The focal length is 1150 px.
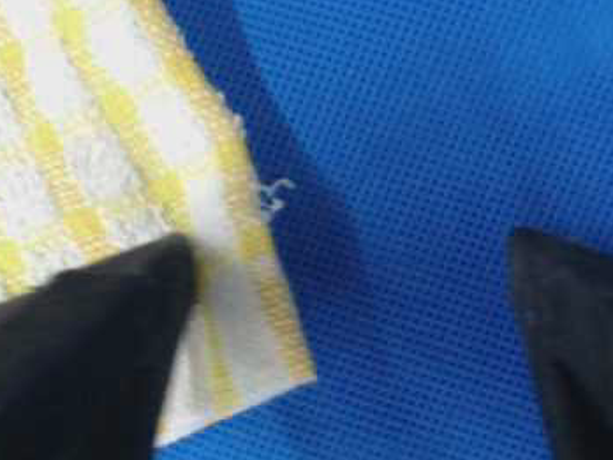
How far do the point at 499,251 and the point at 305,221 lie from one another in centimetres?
3.0

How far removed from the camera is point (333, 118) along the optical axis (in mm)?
177

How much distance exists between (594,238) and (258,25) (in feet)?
0.202

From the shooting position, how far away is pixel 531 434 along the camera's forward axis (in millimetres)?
169

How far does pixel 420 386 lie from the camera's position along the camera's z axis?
17.3 cm

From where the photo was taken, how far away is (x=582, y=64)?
0.169 m

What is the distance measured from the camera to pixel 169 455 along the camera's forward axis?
0.181 m

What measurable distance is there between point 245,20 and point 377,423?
0.066 m

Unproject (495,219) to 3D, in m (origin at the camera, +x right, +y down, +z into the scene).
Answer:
(0.029, -0.002, 0.172)

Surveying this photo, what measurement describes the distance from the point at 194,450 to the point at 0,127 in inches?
2.29

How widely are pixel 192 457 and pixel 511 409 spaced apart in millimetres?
50

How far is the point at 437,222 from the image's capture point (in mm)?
173

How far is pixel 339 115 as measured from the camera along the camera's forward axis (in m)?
0.177

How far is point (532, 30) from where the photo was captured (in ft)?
0.562

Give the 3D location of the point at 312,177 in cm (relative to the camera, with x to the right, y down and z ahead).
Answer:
(0.1, -0.8, 17.7)

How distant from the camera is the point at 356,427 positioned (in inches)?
6.89

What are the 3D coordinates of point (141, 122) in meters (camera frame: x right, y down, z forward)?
(-0.025, -0.016, 0.173)

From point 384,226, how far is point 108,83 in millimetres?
47
